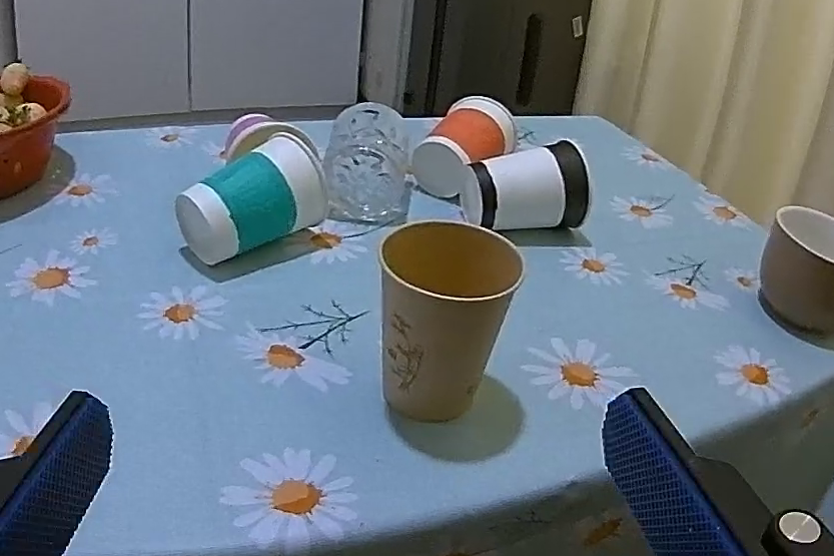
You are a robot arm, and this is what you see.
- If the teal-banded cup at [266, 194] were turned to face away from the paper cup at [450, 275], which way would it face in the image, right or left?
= left
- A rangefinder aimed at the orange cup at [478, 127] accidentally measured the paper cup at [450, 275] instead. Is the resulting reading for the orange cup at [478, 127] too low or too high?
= too low
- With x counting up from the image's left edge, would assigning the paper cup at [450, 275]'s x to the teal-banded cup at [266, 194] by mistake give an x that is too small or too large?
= too large
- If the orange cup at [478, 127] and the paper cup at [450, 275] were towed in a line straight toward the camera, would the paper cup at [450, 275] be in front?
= yes
